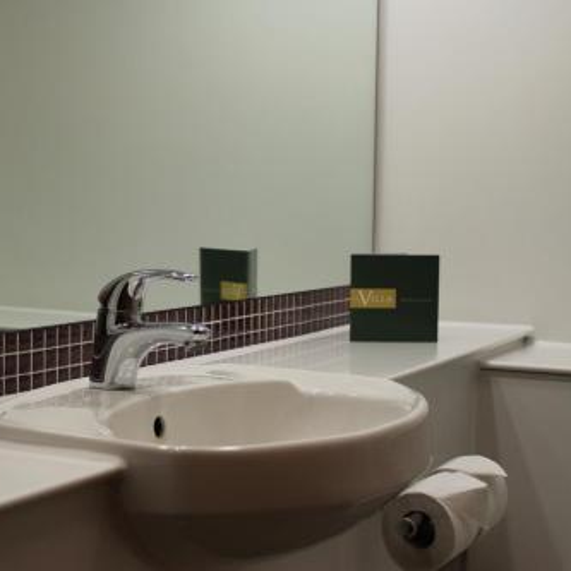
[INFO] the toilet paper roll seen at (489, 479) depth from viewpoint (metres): 2.196
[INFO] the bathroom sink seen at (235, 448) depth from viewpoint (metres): 1.663
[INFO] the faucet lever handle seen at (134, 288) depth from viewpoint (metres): 2.000
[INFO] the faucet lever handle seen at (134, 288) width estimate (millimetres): 53
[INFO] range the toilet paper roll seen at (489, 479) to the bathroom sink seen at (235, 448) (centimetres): 64.5
